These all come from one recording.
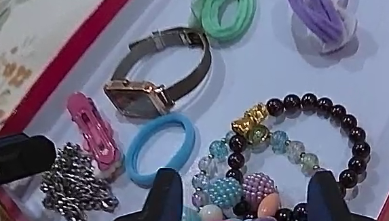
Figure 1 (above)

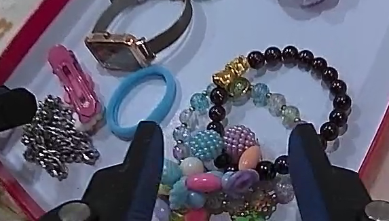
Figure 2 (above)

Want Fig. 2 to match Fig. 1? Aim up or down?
up

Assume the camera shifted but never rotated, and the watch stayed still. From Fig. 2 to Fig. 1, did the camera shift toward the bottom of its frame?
no

